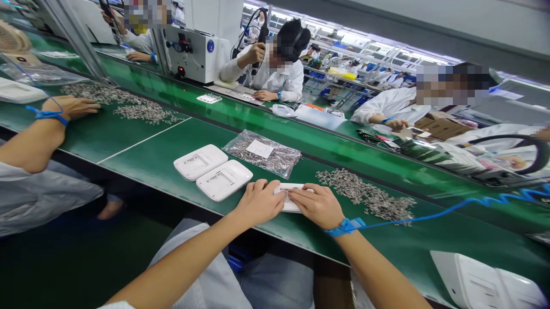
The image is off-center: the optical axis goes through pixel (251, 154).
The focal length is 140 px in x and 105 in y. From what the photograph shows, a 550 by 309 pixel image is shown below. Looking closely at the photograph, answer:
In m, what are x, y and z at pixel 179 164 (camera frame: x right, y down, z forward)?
(-0.194, 0.034, 0.362)

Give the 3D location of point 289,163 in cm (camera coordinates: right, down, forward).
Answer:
(12.7, 3.8, 46.0)

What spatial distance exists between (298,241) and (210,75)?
106.9cm

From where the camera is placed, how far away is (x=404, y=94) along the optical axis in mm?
901

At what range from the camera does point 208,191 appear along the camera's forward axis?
32.8 cm

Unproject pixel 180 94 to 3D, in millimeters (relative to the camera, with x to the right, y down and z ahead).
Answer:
(-477, -541, 907)

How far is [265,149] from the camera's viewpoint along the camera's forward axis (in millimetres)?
467

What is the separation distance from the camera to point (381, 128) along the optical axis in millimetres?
1030

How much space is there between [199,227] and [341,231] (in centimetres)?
37.9

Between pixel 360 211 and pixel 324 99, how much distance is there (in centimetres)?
447.7

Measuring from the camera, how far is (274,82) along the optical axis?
3.151 ft

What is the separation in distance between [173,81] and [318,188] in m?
1.07

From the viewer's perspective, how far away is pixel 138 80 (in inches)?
45.34

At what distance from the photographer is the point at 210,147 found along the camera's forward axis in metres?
0.40

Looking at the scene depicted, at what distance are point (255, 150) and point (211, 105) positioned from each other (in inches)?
31.18

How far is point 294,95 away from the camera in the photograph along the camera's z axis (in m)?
0.97

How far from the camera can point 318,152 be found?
4.402 feet

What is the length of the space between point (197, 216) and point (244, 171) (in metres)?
0.29
